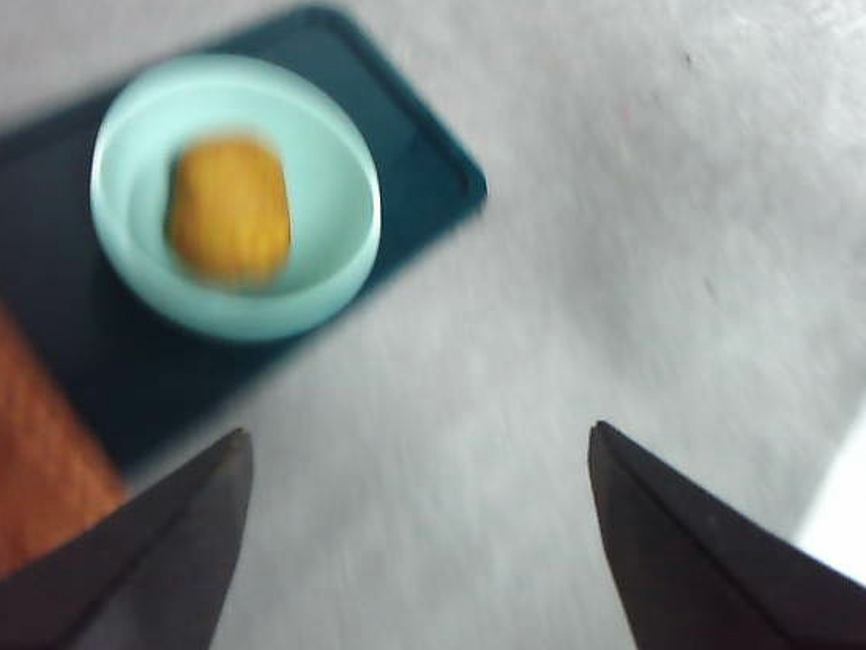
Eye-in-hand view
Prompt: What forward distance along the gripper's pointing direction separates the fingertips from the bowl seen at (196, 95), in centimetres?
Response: Approximately 24.2 centimetres.

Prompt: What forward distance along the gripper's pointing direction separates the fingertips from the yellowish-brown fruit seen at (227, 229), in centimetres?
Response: Approximately 20.2 centimetres.

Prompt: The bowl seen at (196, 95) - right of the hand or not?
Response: No.

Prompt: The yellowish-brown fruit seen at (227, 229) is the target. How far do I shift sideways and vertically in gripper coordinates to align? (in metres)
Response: It's 0.089 metres to the left and 0.023 metres down.

